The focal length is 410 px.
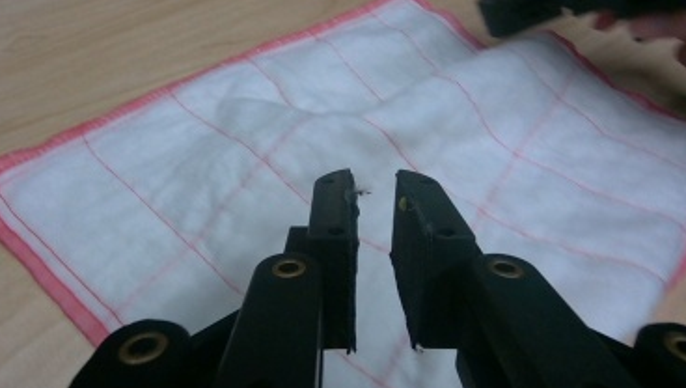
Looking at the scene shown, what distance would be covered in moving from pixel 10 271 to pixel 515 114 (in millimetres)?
248

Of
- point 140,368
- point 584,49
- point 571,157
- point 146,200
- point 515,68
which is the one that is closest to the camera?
point 140,368

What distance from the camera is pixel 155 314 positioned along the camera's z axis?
0.151 metres

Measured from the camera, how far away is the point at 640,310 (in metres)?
0.174

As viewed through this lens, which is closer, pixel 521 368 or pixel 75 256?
pixel 521 368

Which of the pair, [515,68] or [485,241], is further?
[515,68]

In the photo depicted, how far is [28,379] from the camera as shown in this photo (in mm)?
135

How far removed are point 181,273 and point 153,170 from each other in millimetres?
54

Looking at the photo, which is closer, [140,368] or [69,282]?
[140,368]

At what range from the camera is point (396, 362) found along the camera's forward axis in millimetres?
151

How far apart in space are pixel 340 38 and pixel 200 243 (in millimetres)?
156

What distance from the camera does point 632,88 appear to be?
25.6 centimetres

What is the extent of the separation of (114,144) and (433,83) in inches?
6.76

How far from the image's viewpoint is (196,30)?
9.52 inches

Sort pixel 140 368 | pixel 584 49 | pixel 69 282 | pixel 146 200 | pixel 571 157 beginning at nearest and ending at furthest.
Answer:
pixel 140 368, pixel 69 282, pixel 146 200, pixel 571 157, pixel 584 49

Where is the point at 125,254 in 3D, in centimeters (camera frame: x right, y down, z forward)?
(-8.8, 2.5, 16.2)

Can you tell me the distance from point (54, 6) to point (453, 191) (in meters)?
0.259

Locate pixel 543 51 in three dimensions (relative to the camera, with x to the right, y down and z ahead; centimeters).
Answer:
(13.2, -9.4, 26.7)

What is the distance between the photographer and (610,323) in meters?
0.169

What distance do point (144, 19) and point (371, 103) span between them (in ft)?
0.490

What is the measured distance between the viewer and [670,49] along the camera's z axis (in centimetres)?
28.5

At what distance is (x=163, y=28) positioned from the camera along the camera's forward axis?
240 millimetres

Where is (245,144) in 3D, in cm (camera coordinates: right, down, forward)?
(-4.8, -2.4, 19.9)
